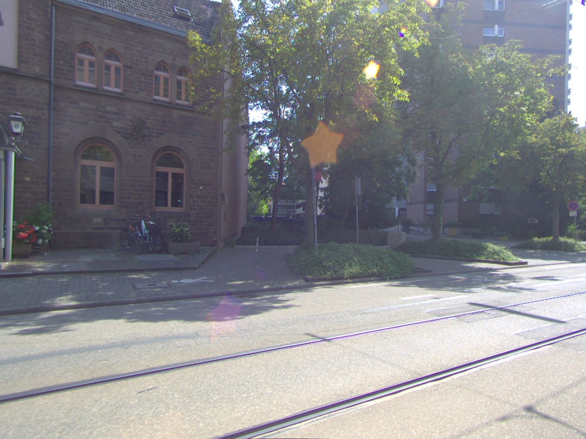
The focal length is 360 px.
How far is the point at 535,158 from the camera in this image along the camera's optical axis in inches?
896

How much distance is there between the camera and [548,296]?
7.56 m

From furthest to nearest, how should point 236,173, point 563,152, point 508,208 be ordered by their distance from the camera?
1. point 508,208
2. point 236,173
3. point 563,152

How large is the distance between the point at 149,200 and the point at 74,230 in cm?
266

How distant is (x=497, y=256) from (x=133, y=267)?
14.2 metres

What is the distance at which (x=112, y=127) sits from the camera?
505 inches

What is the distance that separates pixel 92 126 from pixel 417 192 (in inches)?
1607

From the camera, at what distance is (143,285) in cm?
794

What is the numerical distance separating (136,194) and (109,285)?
19.8ft

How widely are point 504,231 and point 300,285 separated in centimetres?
3178

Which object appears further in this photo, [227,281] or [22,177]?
[22,177]

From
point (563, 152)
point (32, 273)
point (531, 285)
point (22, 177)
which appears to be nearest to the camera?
point (32, 273)

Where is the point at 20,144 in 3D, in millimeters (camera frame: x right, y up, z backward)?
(-8421, 2235, -11065)

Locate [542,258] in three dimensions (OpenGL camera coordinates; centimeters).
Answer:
(1133, -169, -1650)

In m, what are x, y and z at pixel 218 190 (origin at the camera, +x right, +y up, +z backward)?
(-3.27, 1.23, -15.71)

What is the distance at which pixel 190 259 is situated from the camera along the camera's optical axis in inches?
429

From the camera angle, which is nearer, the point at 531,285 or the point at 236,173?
the point at 531,285

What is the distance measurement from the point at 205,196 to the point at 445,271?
937 centimetres

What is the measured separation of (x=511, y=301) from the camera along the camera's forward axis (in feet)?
23.2

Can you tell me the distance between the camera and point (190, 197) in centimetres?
1426

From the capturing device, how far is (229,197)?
21622mm

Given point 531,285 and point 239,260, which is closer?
point 531,285

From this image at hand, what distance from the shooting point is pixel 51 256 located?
10.1 m
